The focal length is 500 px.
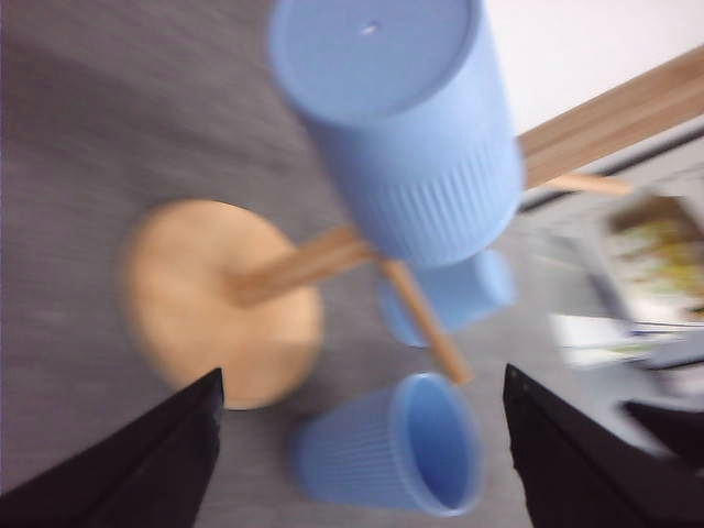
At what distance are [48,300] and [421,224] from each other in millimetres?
218

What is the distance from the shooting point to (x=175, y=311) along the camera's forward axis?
1.031 ft

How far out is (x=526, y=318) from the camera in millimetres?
796

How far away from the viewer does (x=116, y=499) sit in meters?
0.077

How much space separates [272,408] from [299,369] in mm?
35

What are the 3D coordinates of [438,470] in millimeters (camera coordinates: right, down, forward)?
(49, 141, 343)

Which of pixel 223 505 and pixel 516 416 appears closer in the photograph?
pixel 516 416

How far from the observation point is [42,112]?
12.10 inches

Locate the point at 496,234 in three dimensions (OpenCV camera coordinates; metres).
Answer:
(0.051, -0.011, 0.196)

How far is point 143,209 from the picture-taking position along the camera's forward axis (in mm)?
338

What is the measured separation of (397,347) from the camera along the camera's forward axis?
504 mm

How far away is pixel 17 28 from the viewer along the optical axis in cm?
31.1

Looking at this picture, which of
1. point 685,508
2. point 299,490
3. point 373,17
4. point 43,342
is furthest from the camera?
point 299,490

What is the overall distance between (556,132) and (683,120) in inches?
1.80

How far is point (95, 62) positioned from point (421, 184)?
0.300 meters

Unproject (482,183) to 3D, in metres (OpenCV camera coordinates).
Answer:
(0.039, -0.027, 0.170)

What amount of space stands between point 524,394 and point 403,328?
1.332 ft

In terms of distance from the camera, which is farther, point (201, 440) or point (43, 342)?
point (43, 342)

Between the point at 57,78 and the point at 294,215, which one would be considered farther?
the point at 294,215

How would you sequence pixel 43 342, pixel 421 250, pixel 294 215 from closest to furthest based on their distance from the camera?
pixel 421 250
pixel 43 342
pixel 294 215

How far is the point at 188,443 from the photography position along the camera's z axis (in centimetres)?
10.1

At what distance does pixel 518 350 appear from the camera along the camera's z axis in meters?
0.730

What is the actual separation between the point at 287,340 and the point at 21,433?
6.89 inches
